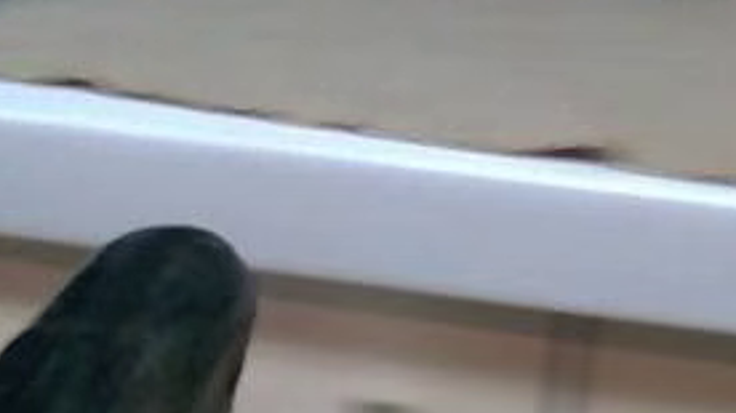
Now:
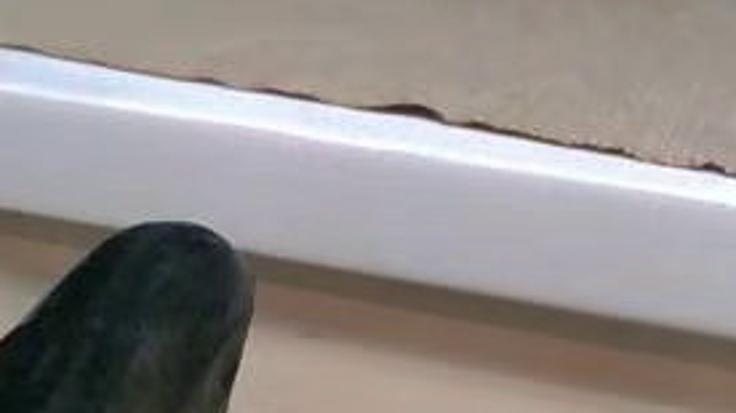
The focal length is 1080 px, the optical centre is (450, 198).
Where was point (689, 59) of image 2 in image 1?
[407, 28]
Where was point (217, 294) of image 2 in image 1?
on the gripper
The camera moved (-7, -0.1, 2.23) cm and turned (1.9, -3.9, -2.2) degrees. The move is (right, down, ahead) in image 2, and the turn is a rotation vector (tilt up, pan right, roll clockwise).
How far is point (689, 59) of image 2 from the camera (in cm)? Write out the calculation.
Match in image 1: (407, 28)
Lens distortion: small
Corrected for the turn = (407, 28) rotated by (-1.9, 3.9, 2.2) degrees = (486, 64)
Disparity in x = 486 - 689 = -203 px
Pixels from centre = 486 - 450 = 36 px
Depth = (focal length * move right - pixels from centre * move ahead) / disparity = (1080 * (-7) - 36 * 2.23) / (-203) = (-7560 - 80.28) / (-203) = -7640.28 / (-203) = 37.6 cm
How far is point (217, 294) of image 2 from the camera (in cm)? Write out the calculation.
Match in image 1: it moves with the camera, so can't triangulate
Depth: about 9.4 cm
